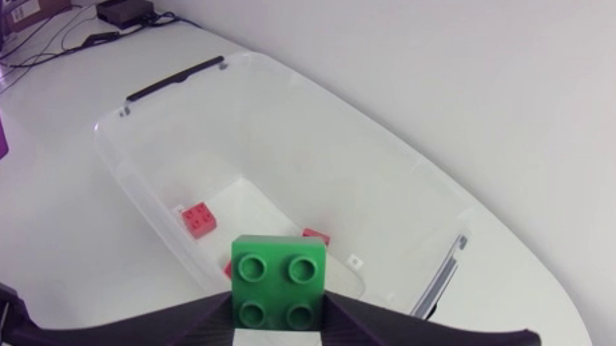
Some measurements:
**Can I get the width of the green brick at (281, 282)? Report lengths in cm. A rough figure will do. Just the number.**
3

